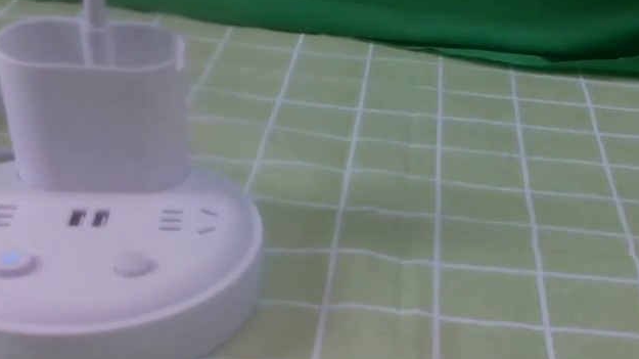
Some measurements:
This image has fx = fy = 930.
### Estimate the camera's range to the spot at pixel (26, 42). Give it in inches. A rough figure will do. Just the number.
16

### please estimate depth for the spot at pixel (329, 320)
Give it in inches. A rough figure will do. Just the number.
15

### Find the real distance, not the image one, between the spot at pixel (367, 86) and the spot at pixel (356, 183). Give it in inches. A rough figure will do. Just the number.
5

### is the spot at pixel (366, 88) further away than 10 inches from cam
True or false?
True

